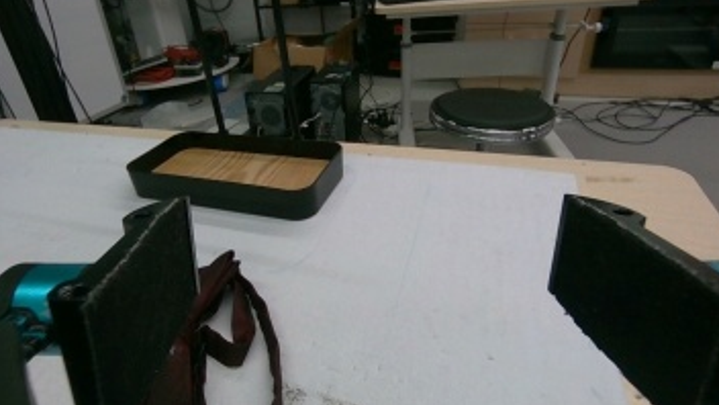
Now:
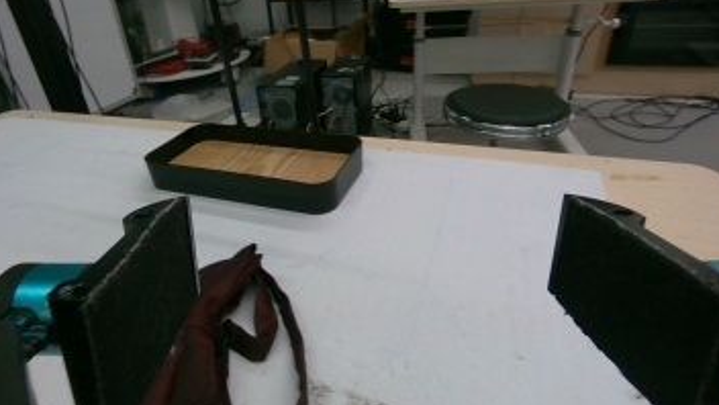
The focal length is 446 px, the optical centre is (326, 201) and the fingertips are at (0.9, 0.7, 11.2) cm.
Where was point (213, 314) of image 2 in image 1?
[191, 321]
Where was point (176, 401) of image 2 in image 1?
out of view
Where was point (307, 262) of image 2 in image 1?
[285, 268]
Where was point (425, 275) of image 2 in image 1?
[402, 278]
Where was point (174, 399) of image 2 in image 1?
out of view
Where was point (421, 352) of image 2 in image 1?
[395, 355]
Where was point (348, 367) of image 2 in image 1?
[323, 370]
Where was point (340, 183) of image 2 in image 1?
[319, 189]
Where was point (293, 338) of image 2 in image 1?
[269, 343]
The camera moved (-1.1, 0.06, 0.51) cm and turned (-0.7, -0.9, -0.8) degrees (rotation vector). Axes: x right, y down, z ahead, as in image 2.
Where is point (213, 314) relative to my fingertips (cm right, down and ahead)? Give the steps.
Same point in image 1: (191, 321)
Lens distortion: small
Without the rotation = (191, 321) rotated by (0.7, 0.9, 0.8) degrees = (197, 313)
Shift in x = 197 - 213 = -16 px
Pixels from centre = 197 - 326 = -129 px
Depth = (focal length * move right - pixels from centre * move ahead) / shift = (446 * (-1.1) - (-129) * 0.51) / (-16) = (-490.6 - (-65.79)) / (-16) = -424.81 / (-16) = 26.6 cm
Right of the camera = (x - centre x) * depth / focal length = (213 - 326) * 26.6 / 446 = -6.7 cm
Down from the camera = (y - centre y) * depth / focal length = (314 - 201) * 26.6 / 446 = 6.7 cm
From the fingertips = (right, down, depth) - fingertips = (-6.7, 6.7, 26.6) - (0.9, 0.7, 11.2) = (-7.6, 6.0, 15.4) cm
Between the fingers? no
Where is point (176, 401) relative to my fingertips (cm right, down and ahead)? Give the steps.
Same point in image 1: out of view, so can't triangulate
Depth ~ 21.5 cm
Right of the camera = (x - centre x) * depth / focal length = (176 - 326) * 21.5 / 446 = -7.2 cm
Down from the camera = (y - centre y) * depth / focal length = (401 - 201) * 21.5 / 446 = 9.6 cm
From the fingertips = (right, down, depth) - fingertips = (-7.2, 9.6, 21.5) - (0.9, 0.7, 11.2) = (-8.1, 8.9, 10.3) cm
Between the fingers? no
